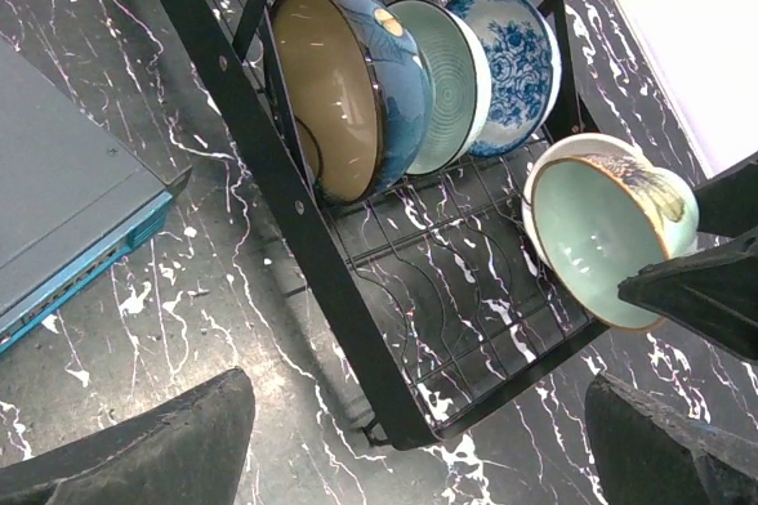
Along the approach direction, how far must the gripper still advance to reach the dark blue bowl @ x=355, y=74, in cm?
19.6 centimetres

How far must the arm move sideways so the gripper is aligned with the blue-and-white bowl @ x=511, y=28, in cm?
right: 6.6 centimetres

Give the lateral move that would center the gripper on the dark blue bowl @ x=355, y=74. In cm, please.
left: 3.5 centimetres

